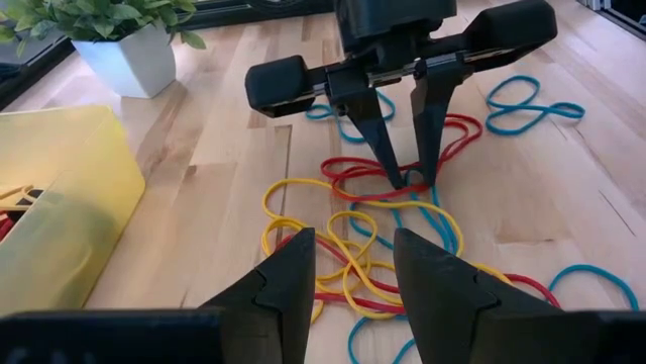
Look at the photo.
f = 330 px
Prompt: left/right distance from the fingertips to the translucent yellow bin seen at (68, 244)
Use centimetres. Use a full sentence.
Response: The lateral offset of the translucent yellow bin seen at (68, 244) from the gripper fingertips is 15.6 centimetres left.

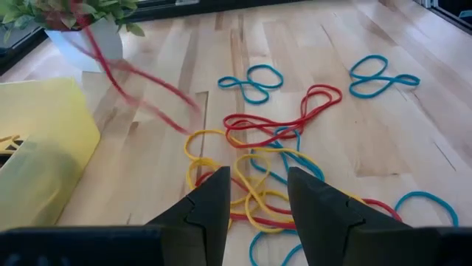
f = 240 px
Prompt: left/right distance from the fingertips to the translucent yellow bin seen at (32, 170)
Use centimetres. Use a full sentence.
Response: The lateral offset of the translucent yellow bin seen at (32, 170) from the gripper fingertips is 16.0 centimetres left.

